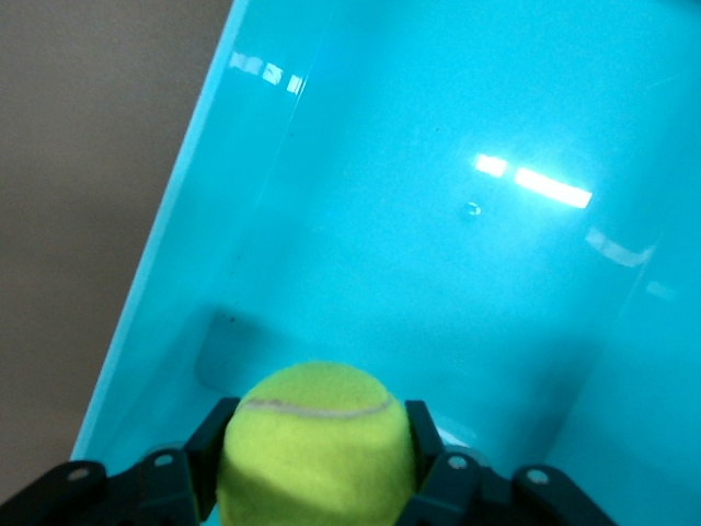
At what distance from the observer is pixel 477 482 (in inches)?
4.14

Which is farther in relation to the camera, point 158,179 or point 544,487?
point 158,179

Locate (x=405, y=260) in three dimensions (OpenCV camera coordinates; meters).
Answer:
(0.022, -0.002, 0.180)

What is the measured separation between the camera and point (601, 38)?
0.166 m

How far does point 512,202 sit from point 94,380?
0.198 m

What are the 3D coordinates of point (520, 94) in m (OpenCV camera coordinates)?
(0.067, -0.068, 0.169)

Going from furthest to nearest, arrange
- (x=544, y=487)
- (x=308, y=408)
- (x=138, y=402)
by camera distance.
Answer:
(x=138, y=402) → (x=308, y=408) → (x=544, y=487)

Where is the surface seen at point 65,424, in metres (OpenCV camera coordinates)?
(-0.131, 0.073, 0.191)

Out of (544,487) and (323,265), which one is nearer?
(544,487)

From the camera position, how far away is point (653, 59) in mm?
167

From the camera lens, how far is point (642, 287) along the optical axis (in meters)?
0.182

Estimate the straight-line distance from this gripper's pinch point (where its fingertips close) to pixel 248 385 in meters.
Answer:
0.044

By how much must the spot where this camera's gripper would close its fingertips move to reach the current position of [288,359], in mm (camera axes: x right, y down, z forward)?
(-18, -18, 23)

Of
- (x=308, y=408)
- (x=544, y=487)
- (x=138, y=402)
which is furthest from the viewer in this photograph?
(x=138, y=402)

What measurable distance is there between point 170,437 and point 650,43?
0.261m

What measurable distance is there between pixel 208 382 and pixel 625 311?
0.615ft

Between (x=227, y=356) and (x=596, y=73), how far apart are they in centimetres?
19.4

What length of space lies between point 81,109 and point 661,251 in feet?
0.808

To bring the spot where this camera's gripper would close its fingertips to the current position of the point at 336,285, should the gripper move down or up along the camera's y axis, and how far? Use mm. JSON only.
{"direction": "up", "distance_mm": 51}

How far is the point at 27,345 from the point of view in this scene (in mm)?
182

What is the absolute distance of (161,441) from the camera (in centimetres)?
18.8

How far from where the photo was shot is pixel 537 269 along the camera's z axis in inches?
7.15

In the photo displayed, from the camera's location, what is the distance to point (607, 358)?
187mm

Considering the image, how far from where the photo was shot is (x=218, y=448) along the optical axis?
0.135m

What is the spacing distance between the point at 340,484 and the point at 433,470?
2.5cm

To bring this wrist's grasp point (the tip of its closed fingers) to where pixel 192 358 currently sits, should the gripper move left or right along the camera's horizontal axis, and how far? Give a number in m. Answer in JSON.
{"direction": "left", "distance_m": 0.059}
